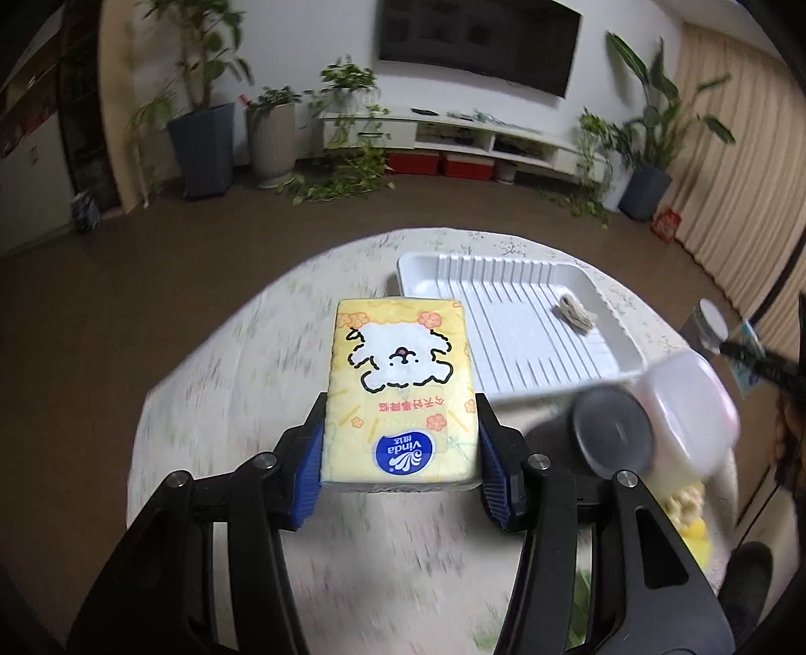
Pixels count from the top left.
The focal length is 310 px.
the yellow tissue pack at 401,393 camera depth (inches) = 4.1
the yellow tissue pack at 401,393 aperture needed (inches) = 2.0
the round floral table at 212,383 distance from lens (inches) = 9.5
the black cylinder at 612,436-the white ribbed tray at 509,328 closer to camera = black cylinder
